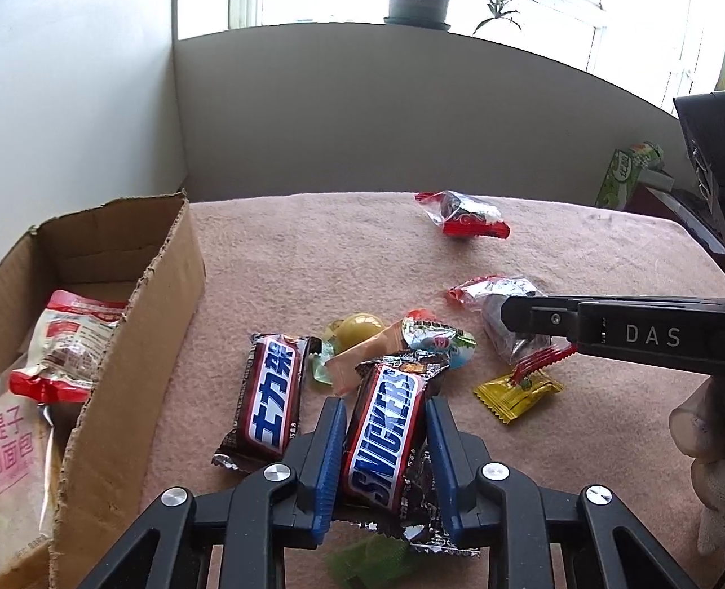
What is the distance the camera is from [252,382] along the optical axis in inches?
5.69

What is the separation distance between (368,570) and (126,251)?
0.24 m

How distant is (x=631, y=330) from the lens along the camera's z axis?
0.08m

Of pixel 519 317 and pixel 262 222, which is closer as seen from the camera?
pixel 519 317

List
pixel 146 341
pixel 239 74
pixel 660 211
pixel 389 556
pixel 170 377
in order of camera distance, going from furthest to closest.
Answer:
pixel 660 211 > pixel 239 74 > pixel 170 377 > pixel 146 341 > pixel 389 556

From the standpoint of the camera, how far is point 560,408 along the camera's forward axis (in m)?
0.16

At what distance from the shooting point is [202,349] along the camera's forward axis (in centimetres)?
18.0

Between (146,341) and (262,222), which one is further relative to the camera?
(262,222)

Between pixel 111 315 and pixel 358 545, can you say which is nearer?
pixel 358 545

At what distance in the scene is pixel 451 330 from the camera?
0.586 ft

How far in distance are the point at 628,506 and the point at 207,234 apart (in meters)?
0.34

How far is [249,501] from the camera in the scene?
6.4cm

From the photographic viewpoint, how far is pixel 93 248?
0.20 m

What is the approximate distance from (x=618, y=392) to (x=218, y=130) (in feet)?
2.52

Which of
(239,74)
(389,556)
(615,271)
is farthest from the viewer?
(239,74)

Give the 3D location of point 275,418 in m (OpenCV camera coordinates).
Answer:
(-0.037, 0.051, 0.134)

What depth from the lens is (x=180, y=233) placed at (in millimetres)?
163

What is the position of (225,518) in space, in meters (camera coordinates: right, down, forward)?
(-0.032, 0.049, 0.062)

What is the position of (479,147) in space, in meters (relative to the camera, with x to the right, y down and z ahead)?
(0.264, -0.344, 0.723)

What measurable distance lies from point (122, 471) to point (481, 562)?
0.485 feet

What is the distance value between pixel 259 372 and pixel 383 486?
0.265 feet

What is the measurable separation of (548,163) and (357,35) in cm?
55.9

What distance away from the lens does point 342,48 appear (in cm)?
55.3
